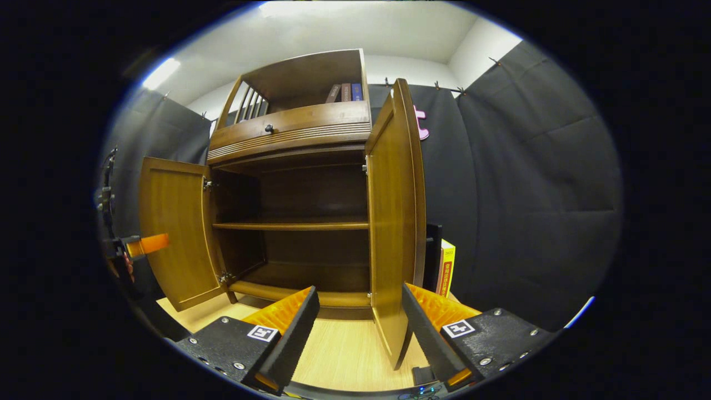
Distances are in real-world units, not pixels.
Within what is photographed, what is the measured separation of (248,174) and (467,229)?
49.50 inches

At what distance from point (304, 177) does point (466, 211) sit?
94.5cm

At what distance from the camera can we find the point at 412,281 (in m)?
0.163

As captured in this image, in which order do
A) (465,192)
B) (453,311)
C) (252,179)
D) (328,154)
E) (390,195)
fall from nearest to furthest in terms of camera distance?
(453,311) < (390,195) < (328,154) < (252,179) < (465,192)

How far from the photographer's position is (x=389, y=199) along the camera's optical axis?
0.845 ft

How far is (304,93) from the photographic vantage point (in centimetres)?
83.1

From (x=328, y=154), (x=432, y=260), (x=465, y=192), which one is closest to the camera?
(x=432, y=260)

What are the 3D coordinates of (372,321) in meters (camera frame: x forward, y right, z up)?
(0.481, 0.054, -0.456)

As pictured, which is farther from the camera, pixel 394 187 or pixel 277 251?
pixel 277 251

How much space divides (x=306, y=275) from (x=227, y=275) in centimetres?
33.8

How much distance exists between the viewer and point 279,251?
0.813 meters

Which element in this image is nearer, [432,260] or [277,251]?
[432,260]

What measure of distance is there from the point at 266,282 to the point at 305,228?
1.241 ft

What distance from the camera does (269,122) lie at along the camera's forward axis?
0.460m

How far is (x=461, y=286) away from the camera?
0.915 metres

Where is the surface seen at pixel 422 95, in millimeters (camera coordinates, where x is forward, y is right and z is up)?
(1010, 483, 902)

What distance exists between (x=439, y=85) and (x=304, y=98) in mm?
1095

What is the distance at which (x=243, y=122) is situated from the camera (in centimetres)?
46.3

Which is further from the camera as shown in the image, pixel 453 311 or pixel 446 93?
pixel 446 93

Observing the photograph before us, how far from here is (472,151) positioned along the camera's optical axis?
37.12 inches

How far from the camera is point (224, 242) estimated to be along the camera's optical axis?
1.765 ft

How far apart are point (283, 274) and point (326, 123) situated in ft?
2.257

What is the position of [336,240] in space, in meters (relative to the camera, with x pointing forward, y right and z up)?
(0.776, -0.088, -0.183)
